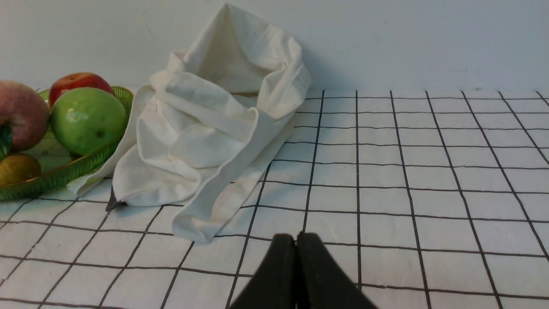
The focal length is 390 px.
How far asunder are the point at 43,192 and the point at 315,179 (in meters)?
0.29

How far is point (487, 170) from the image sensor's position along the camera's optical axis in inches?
16.00

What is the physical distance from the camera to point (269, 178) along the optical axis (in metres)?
0.42

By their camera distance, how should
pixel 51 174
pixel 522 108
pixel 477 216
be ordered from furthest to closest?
1. pixel 522 108
2. pixel 51 174
3. pixel 477 216

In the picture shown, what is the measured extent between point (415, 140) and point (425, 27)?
0.17 m

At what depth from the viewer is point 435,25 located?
51.3 centimetres

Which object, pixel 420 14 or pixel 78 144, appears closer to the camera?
pixel 78 144

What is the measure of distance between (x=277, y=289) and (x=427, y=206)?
1.034ft

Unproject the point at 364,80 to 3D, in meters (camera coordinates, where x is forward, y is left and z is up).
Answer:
(0.572, -0.120, 0.119)

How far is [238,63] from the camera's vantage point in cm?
55.9

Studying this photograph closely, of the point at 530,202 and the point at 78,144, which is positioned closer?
the point at 530,202

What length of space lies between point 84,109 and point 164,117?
0.298ft

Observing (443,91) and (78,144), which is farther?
(443,91)

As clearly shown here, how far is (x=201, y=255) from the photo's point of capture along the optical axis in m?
0.34

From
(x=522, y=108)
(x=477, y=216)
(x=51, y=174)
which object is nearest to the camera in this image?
(x=477, y=216)

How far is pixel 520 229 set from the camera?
1.104ft

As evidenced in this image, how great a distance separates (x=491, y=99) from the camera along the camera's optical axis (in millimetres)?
531

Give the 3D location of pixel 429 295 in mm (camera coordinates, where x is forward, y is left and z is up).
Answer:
(289, -108, -99)

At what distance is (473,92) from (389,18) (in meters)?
0.16

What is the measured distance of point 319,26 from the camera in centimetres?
53.7

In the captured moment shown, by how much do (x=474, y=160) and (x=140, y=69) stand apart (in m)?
0.50

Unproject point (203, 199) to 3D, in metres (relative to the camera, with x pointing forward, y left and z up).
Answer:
(0.341, 0.069, -0.033)

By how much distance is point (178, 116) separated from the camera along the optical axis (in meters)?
0.39
